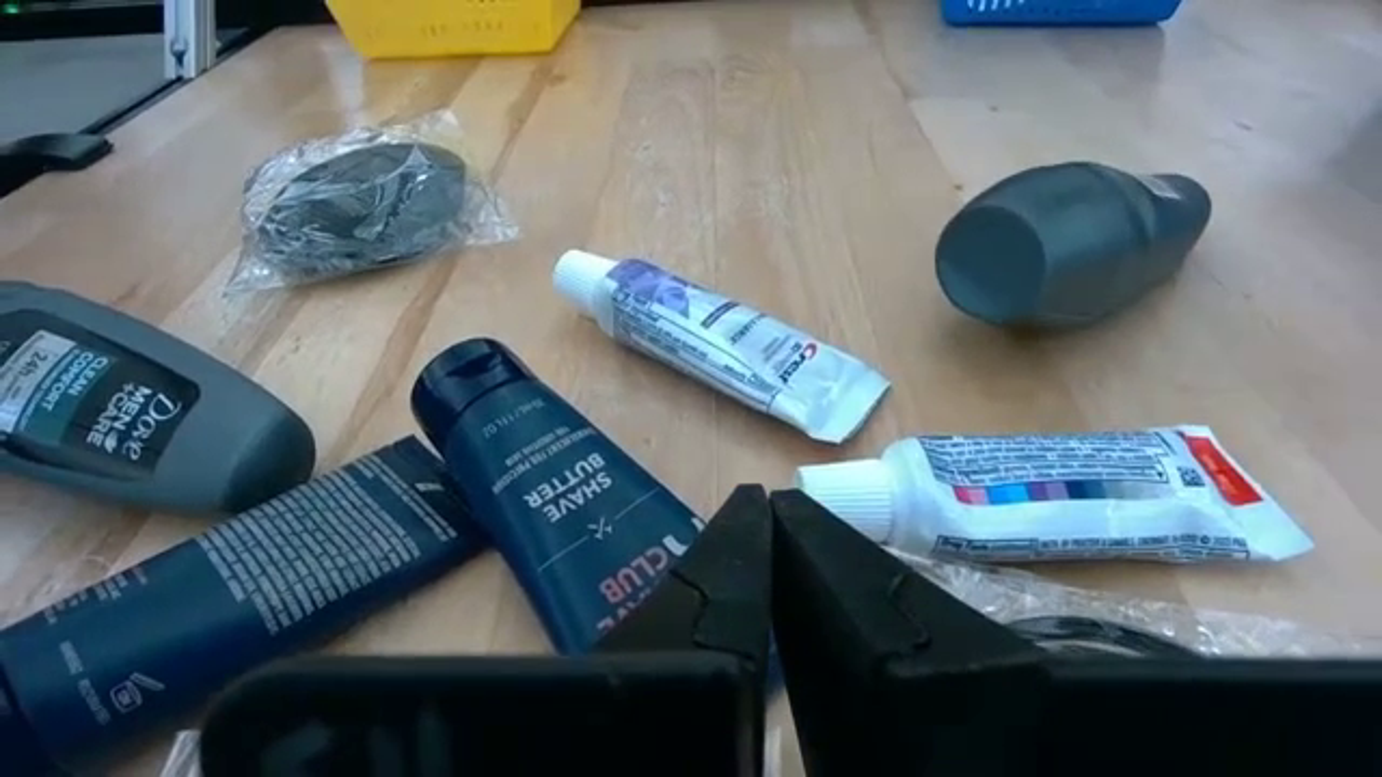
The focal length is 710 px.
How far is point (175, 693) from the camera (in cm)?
12.5
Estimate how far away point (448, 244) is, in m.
0.263
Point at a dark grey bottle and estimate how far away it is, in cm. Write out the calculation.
Pixel: (1072, 238)
Endpoints: (1073, 162), (1073, 326)
Size in pixels = 326 - 162 = 164 px
Real size ≈ 4.4 cm
Depth = focal length * real size / size in pixels = 710 * 4.4 / 164 = 19.0 cm
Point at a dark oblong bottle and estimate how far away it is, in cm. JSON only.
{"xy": [130, 421], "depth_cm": 16.1}
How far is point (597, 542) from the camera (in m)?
0.140
